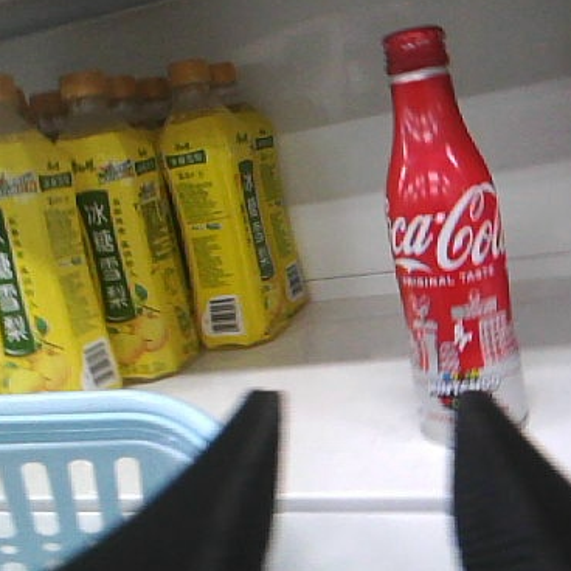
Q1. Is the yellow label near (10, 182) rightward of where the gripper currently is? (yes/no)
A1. No.

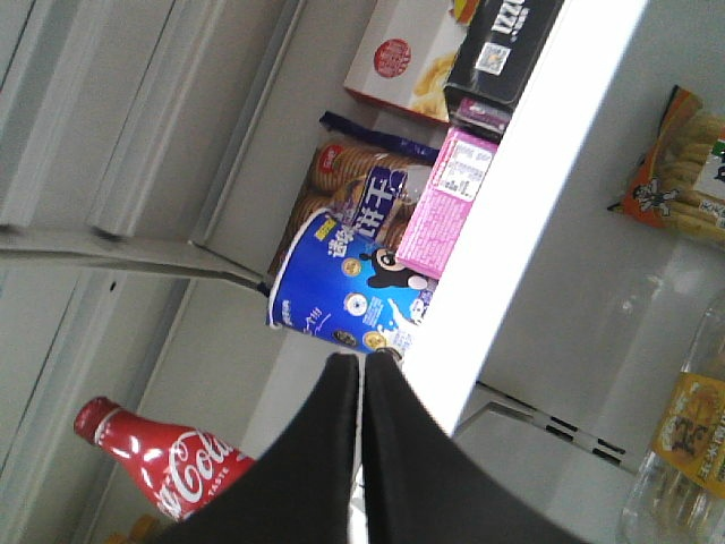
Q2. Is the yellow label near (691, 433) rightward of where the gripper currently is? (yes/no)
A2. Yes.

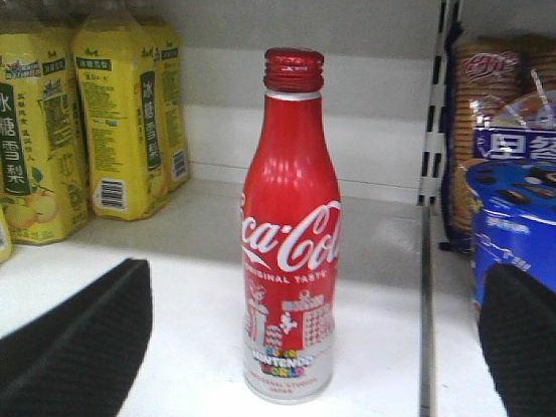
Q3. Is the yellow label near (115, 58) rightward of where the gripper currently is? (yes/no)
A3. No.

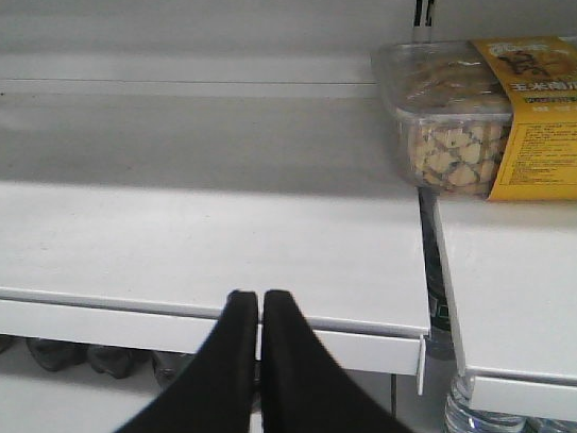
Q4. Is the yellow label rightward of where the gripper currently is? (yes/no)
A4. Yes.

